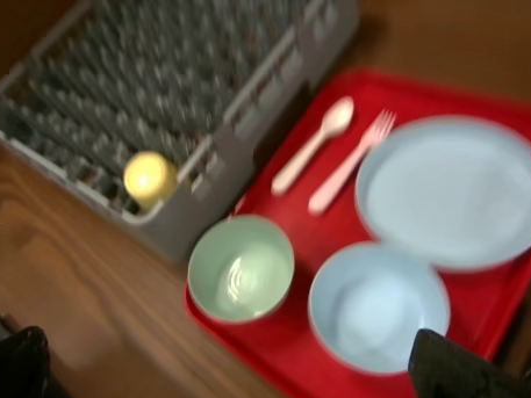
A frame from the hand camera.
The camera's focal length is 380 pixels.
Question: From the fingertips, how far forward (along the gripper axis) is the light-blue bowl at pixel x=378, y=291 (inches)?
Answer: 9.6 inches

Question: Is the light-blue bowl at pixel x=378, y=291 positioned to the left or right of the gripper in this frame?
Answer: right

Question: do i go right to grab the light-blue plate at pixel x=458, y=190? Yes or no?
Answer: yes

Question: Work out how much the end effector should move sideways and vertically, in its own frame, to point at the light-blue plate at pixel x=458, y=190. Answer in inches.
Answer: 9.8 inches to the right; 3.3 inches down

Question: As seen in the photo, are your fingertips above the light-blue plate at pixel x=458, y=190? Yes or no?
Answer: no

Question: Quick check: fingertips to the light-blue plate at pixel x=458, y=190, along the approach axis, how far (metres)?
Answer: 0.312 metres

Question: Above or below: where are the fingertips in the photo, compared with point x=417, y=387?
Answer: above

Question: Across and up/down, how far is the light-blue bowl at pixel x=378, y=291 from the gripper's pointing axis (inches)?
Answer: 6.0 inches to the right; 6.6 inches down

